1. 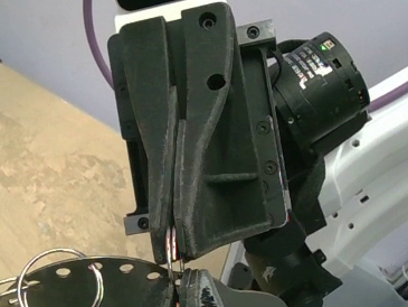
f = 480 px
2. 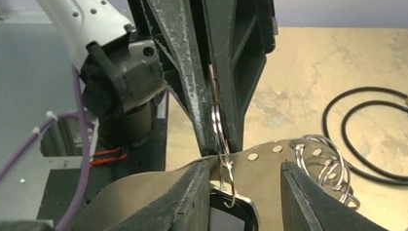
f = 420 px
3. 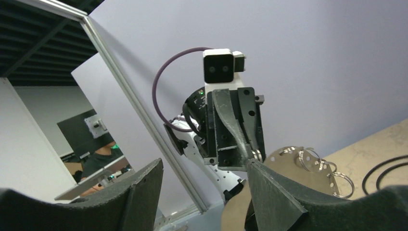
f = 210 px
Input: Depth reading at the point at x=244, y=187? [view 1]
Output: Roughly 200 mm.
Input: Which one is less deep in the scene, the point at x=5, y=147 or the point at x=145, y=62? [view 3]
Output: Going with the point at x=145, y=62.
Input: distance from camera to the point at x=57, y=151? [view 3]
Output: Approximately 2829 mm.
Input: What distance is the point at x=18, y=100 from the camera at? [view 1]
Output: That's 677 mm.
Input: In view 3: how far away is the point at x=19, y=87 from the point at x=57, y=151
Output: Estimated: 1069 mm.
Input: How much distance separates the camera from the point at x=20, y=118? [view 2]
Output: 573 mm, roughly.
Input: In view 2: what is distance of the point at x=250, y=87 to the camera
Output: About 200 mm.
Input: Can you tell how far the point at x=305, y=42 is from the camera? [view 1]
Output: 309 mm, roughly.
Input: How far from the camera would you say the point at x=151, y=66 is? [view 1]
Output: Estimated at 206 mm.
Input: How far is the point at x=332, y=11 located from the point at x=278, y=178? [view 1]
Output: About 485 mm, straight-line.
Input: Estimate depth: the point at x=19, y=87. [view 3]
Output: Depth: 2916 mm.
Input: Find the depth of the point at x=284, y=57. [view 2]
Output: I'd say 679 mm.
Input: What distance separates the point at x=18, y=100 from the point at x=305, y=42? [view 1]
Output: I get 488 mm.
